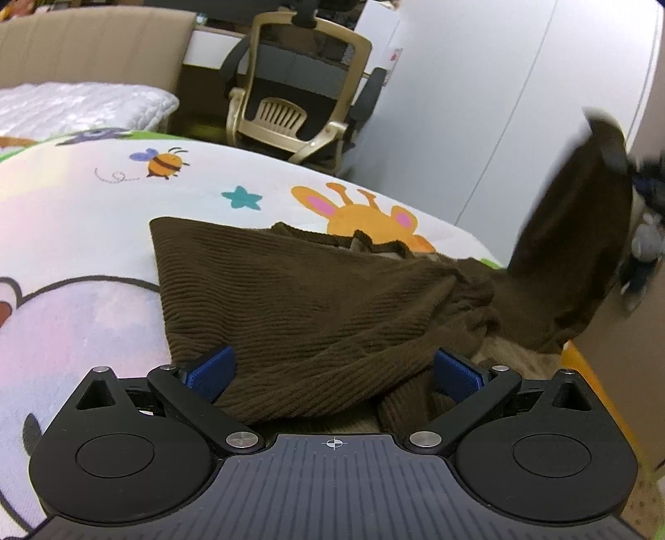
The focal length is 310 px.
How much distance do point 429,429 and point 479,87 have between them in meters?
1.123

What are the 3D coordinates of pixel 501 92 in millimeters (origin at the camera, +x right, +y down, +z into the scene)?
(529, -578, 759)

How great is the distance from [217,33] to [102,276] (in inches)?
48.73

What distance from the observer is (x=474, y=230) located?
891 mm

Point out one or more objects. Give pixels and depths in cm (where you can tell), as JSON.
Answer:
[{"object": "cartoon-printed bed cover", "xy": [83, 233], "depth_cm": 17.7}, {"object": "tan patterned garment", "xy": [511, 353]}, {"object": "white quilted pillow", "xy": [83, 104]}, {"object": "dark brown ribbed sweater", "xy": [291, 299], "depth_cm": 18.1}, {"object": "beige office chair", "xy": [295, 92], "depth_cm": 105.6}]

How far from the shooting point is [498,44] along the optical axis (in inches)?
28.75

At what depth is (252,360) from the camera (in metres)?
0.146

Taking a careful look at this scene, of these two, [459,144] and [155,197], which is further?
[459,144]

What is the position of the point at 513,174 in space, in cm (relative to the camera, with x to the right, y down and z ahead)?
(51.2, -28.8, 75.6)

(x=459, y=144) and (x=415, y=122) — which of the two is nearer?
(x=459, y=144)

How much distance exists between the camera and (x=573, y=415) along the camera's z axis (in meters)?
0.055

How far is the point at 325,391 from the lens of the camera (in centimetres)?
13.5

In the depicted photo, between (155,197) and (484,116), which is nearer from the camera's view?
(155,197)

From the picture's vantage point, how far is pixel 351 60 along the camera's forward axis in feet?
2.767

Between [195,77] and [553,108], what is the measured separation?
1323mm

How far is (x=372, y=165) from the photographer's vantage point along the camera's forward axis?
1.382 metres

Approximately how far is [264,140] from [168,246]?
98.4 centimetres

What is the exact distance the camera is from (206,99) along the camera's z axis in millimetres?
1164
